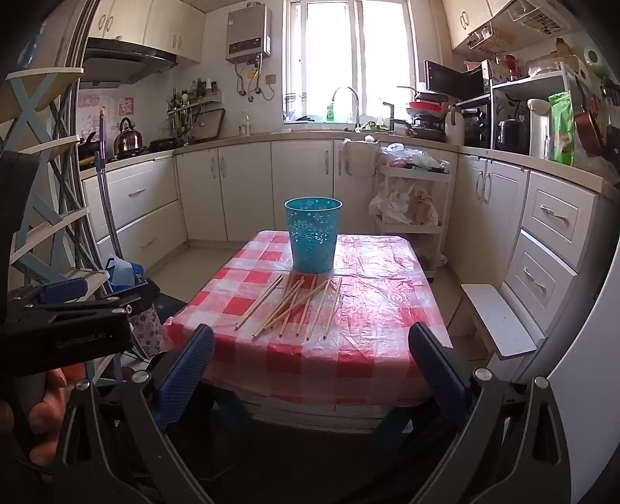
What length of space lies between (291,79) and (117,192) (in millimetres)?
1578

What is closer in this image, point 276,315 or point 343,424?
point 276,315

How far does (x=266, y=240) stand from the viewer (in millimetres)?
747

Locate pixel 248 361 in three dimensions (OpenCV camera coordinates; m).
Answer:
(-0.105, 0.168, 0.360)

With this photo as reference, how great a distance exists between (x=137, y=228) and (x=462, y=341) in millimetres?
1844

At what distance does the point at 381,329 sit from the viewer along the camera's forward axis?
0.390m

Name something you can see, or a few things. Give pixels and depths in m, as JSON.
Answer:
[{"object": "cloth", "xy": [388, 310], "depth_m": 0.436}, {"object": "bin", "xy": [314, 234], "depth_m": 0.518}, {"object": "white cart", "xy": [415, 201], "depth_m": 1.202}, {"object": "white stool", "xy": [499, 322], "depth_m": 0.580}, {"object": "chopsticks", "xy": [309, 294], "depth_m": 0.493}]

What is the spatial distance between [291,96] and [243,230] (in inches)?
47.03

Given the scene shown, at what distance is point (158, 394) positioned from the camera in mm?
63

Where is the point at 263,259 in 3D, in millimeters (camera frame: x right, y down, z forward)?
(-129, -1, 635)

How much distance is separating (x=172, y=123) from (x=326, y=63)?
4.678ft

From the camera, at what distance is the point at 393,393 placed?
33.4 cm

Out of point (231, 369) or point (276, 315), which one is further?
point (276, 315)

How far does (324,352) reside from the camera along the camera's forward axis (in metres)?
0.346

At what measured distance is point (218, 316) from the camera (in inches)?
16.47

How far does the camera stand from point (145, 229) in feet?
4.045

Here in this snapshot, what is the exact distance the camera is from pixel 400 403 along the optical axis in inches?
13.42
